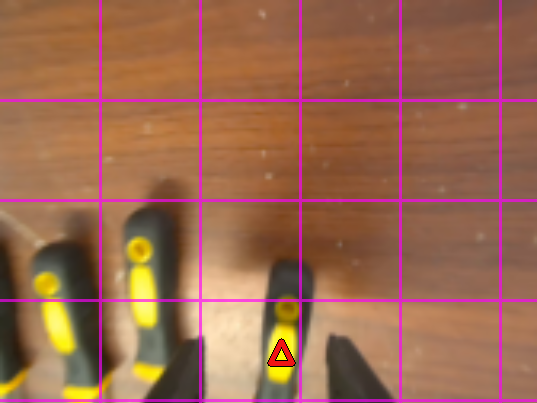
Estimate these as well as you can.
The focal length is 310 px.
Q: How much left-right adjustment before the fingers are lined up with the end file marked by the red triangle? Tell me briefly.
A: Just about 0.5 centimeters right.
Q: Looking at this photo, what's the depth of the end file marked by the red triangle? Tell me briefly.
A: 10.4 centimeters, roughly.
